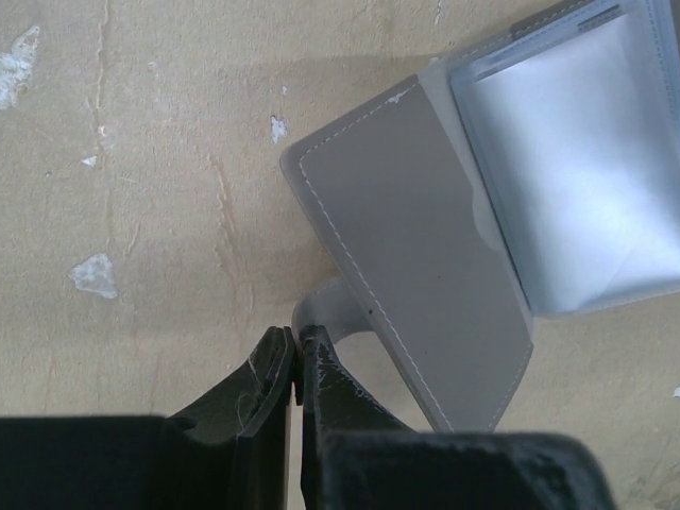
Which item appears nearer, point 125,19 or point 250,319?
point 125,19

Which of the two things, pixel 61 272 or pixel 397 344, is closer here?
pixel 397 344

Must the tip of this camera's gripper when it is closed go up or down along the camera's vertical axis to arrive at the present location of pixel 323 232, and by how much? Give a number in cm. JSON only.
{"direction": "up", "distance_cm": 3.2}

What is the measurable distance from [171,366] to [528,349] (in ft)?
0.442

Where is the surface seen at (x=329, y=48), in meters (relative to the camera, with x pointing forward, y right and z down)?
(0.147, -0.003, -0.067)

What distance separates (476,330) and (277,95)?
9.9 centimetres

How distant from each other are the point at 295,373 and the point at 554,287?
0.105 metres

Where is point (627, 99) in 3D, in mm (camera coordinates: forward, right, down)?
(143, 88, -48)

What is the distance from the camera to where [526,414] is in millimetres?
204

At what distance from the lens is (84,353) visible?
172 millimetres

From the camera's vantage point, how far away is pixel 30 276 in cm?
16.0

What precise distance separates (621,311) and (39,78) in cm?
23.2

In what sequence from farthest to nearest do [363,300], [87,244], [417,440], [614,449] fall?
[614,449], [87,244], [363,300], [417,440]

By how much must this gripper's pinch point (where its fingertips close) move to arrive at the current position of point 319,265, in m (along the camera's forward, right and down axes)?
(0.023, 0.005, -0.023)

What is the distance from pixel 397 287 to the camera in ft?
0.403

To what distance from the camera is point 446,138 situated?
14.3 centimetres

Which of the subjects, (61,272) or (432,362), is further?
(61,272)

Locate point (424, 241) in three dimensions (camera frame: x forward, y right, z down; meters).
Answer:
(0.131, 0.024, -0.004)

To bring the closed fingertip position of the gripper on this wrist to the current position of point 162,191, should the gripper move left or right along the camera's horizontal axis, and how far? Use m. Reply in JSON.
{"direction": "left", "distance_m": 0.049}

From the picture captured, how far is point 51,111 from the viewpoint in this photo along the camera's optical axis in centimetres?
14.4

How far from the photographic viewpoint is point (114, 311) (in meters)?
0.167

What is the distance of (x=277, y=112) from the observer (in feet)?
0.498

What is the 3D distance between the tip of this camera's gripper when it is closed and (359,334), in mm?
41

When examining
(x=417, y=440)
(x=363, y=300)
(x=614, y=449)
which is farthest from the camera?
(x=614, y=449)

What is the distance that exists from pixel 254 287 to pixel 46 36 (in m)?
0.104

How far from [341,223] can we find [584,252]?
0.093 m

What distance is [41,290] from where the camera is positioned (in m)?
0.162
